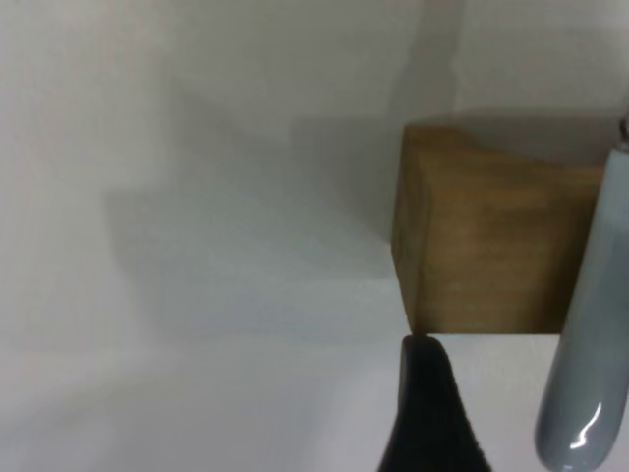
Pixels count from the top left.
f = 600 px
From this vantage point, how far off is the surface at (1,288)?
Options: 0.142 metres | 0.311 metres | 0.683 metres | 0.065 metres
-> 0.142 metres
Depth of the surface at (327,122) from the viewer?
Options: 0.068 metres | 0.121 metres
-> 0.121 metres
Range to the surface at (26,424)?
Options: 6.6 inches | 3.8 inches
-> 6.6 inches
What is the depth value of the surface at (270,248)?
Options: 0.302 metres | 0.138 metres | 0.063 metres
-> 0.138 metres
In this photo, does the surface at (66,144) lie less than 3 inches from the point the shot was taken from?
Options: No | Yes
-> No
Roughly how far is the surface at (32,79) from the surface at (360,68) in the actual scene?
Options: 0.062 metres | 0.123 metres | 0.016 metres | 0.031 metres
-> 0.062 metres
